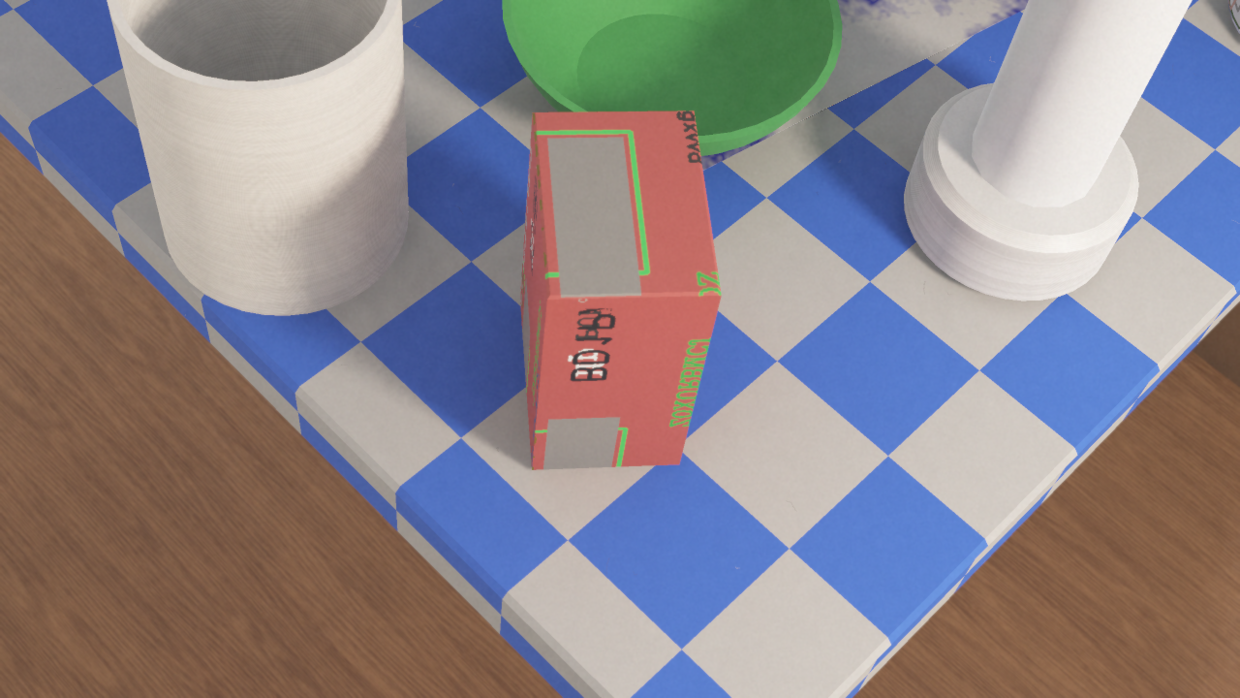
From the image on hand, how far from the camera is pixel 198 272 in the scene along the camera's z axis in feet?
1.674

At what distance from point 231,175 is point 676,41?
7.71 inches

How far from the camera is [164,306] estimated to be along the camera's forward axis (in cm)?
136.6

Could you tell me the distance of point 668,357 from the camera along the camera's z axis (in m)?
0.446

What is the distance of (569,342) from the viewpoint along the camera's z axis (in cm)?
43.6

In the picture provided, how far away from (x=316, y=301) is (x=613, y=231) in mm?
127

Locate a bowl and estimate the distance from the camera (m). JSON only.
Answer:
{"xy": [680, 58], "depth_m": 0.586}

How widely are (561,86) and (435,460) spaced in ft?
0.486

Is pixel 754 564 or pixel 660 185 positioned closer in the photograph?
pixel 660 185

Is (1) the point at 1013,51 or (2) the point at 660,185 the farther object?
(1) the point at 1013,51

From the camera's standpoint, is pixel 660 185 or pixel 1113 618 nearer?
pixel 660 185

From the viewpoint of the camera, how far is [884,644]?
18.71 inches

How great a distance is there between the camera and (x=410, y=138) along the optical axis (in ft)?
1.840

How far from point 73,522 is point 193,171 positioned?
866 millimetres

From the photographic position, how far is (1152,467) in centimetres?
136.7

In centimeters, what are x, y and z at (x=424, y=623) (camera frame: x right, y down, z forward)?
(-14.8, 20.8, 123.4)

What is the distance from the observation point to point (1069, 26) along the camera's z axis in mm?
464

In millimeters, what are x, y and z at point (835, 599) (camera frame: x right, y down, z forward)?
(64, 74, 481)
